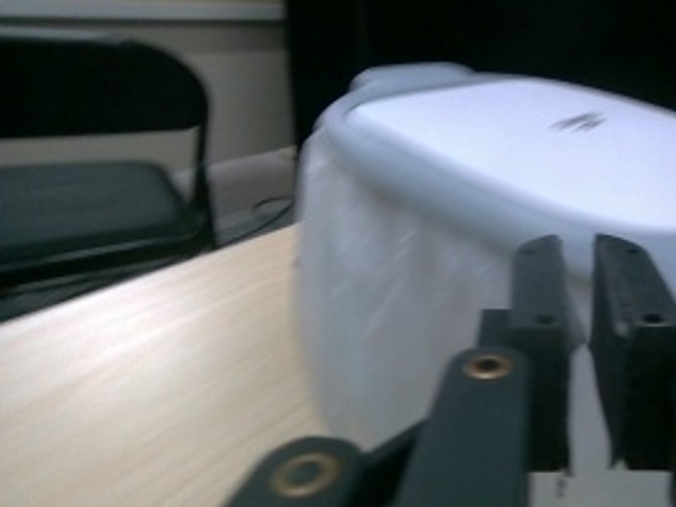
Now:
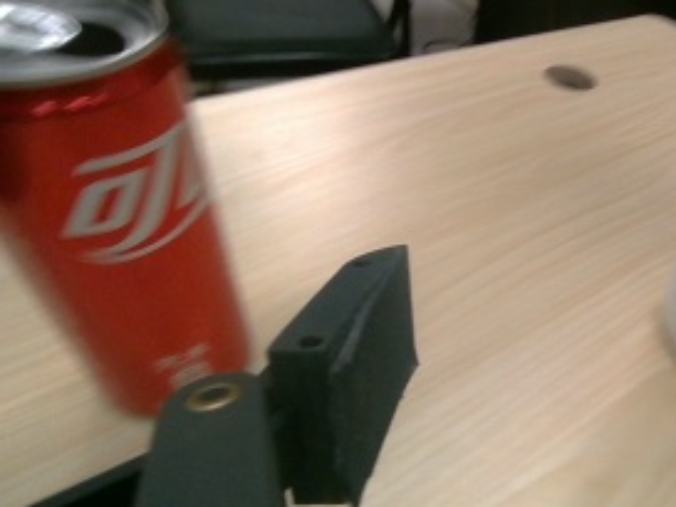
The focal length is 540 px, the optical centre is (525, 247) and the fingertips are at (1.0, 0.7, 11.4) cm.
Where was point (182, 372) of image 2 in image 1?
out of view
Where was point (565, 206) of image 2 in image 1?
[306, 388]
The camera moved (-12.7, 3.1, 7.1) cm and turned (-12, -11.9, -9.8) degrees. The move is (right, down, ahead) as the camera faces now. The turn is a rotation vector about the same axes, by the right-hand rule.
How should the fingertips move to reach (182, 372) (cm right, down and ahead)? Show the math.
Same point in image 1: out of view, so can't triangulate
Estimated depth ≈ 19.9 cm
Right of the camera ≈ -12.8 cm
Down from the camera ≈ 4.6 cm
From the fingertips = (right, down, depth) - fingertips = (-12.8, 4.6, 19.9) - (1.0, 0.7, 11.4) = (-13.8, 3.9, 8.5) cm
Is that point where the fingertips would close? no
